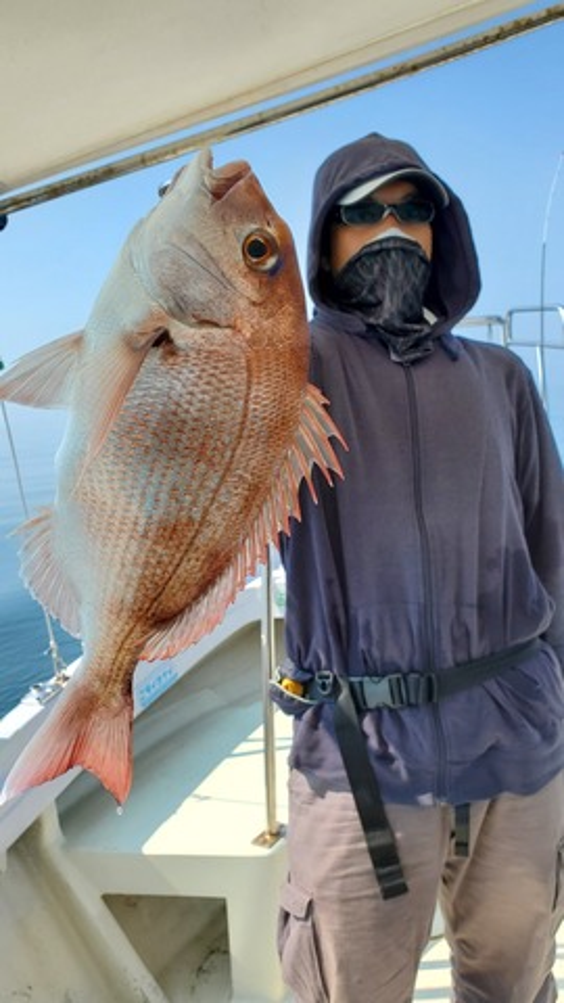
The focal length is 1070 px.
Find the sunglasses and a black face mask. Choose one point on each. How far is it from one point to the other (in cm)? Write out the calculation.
Sunglasses: pixel (383, 212), depth ≈ 148.4 cm
Black face mask: pixel (389, 293), depth ≈ 149.8 cm
Gap across the image ≈ 11.1 cm
Depth gap = 149.8 − 148.4 = 1.4 cm
Distance = √(gap across the image² + depth gap²) = √(11.1² + 1.4²) = 11.2 cm
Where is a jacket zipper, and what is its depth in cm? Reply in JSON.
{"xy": [425, 577], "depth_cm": 139.1}
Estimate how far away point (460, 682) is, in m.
1.388
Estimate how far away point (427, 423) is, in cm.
145.1
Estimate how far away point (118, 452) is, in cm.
109.8
